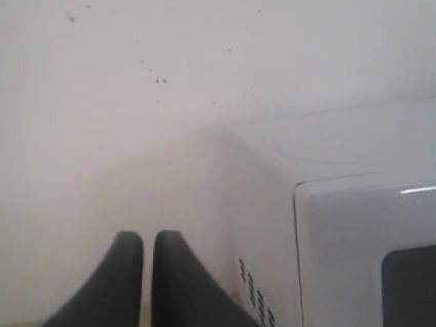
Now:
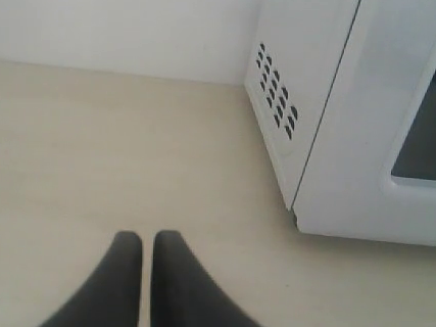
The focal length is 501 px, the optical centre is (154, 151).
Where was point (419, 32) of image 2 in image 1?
[354, 270]
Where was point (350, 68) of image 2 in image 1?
[312, 307]
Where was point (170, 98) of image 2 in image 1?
hidden
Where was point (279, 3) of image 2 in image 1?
[243, 227]
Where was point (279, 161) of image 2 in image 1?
out of view
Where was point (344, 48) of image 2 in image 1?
[301, 287]
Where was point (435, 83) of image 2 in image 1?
[386, 305]
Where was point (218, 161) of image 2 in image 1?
out of view
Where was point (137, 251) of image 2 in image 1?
on the gripper
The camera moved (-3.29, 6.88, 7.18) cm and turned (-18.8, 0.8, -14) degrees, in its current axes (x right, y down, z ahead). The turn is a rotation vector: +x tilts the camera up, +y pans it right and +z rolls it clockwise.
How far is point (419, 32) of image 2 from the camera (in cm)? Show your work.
In image 1: (354, 270)
Lens distortion: small
Without the rotation = (354, 270) rotated by (18.8, -0.8, 14) degrees = (325, 147)
Parallax in y = 147 - 32 = 115 px
Pixels from centre = 147 - 151 = -4 px
Depth = (focal length * move down - pixels from centre * move ahead) / parallax = (501 * 6.88 - (-4) * 7.18) / 115 = (3446.88 - (-28.72)) / 115 = 3475.6 / 115 = 30.2 cm
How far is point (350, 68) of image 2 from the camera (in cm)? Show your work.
In image 1: (312, 307)
Lens distortion: small
Without the rotation = (312, 307) rotated by (18.8, -0.8, 14) degrees = (275, 169)
Parallax in y = 169 - 68 = 101 px
Pixels from centre = 169 - 151 = 18 px
Depth = (focal length * move down - pixels from centre * move ahead) / parallax = (501 * 6.88 - 18 * 7.18) / 101 = (3446.88 - 129.24) / 101 = 3317.64 / 101 = 32.8 cm
